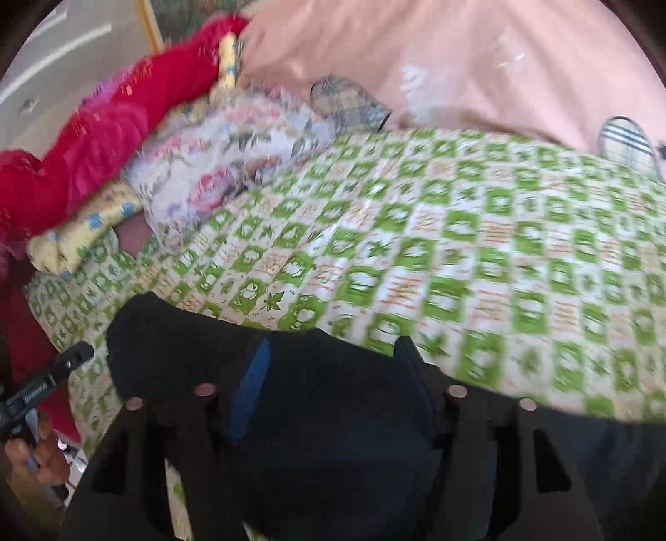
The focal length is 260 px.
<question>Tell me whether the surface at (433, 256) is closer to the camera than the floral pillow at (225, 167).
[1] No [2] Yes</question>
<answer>[2] Yes</answer>
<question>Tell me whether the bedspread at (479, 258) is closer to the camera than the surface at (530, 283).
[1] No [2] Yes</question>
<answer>[1] No</answer>
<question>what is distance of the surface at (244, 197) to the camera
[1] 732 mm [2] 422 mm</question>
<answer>[2] 422 mm</answer>
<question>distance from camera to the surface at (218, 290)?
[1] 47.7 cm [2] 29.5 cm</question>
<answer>[2] 29.5 cm</answer>
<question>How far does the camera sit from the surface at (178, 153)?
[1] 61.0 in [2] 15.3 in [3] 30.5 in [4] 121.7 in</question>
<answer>[2] 15.3 in</answer>
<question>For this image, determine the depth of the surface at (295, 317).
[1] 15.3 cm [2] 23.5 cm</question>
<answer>[2] 23.5 cm</answer>
